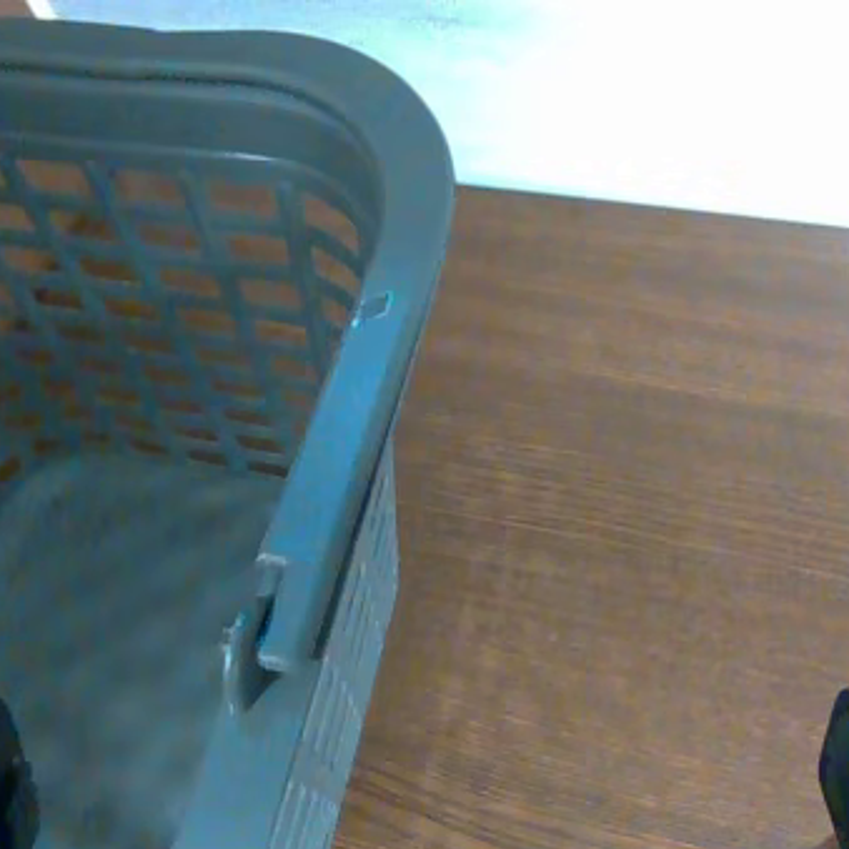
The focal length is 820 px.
Measured from the fingertips, the grey plastic lattice basket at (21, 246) is 296 millimeters away.
